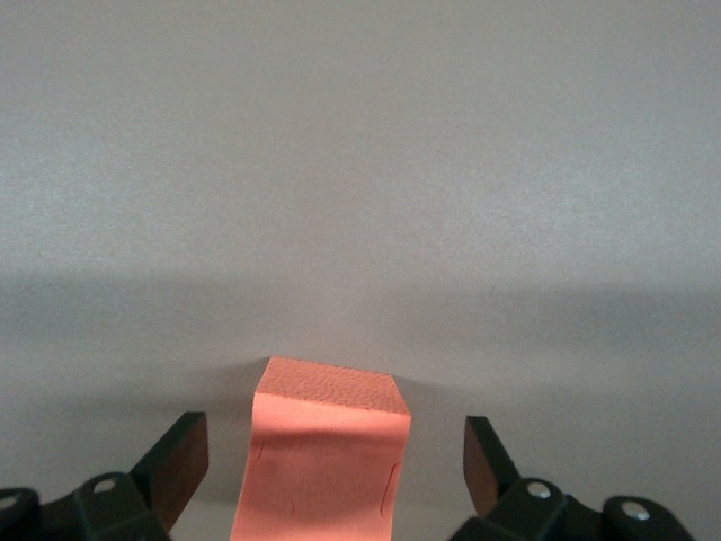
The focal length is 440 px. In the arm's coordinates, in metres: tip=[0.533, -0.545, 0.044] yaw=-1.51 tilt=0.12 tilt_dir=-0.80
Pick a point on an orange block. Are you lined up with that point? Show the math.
Orange block: pixel (327, 400)
Spot straight below the gripper: (336, 440)
Error right in the picture ≈ -0.003 m
Error up in the picture ≈ 0.018 m
Picture right, in the arm's axes = (cos(yaw), sin(yaw)) = (cos(-1.51), sin(-1.51)) = (0.061, -0.998)
Picture up, in the arm's axes = (-sin(yaw), cos(yaw)) = (0.998, 0.061)
Move = error right * picture right + error up * picture up = -0.003 * (0.061, -0.998) + 0.018 * (0.998, 0.061) = (0.018, 0.004) m
Goal = tip + move = (0.533, -0.545) + (0.018, 0.004) = (0.551, -0.541) m
Length of the move = sqrt(0.018^2 + 0.004^2) = 0.018 m
Lined up (within 0.02 m)? 0.018 < 0.02, so yes
